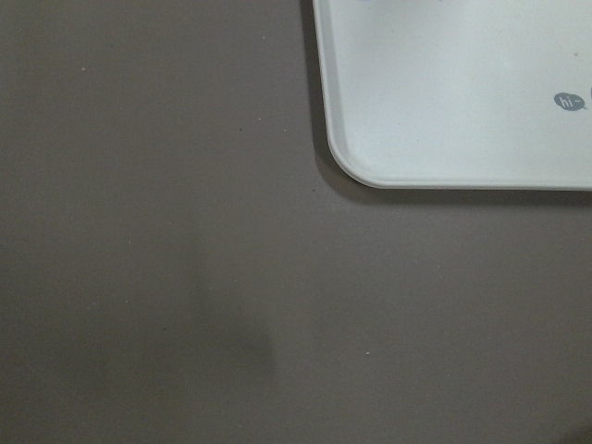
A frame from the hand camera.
Point [538, 47] is how far from the camera (inches)? Number only.
13.4
Work out how far point [566, 130] is from the camera's viewpoint. (Unit: inches) Number only.
12.5
Roughly how far is point [385, 404] from point [494, 387] in the actual scene (inches)? Number only.
2.6
Give me the range from the camera to point [494, 387]. (Unit: inches) Number only.
9.6
What's the length of the vector from point [492, 191] to point [538, 47] (inches)? Number only.
5.6
Given point [166, 177] and point [492, 191], return the one closer to the camera.
point [166, 177]
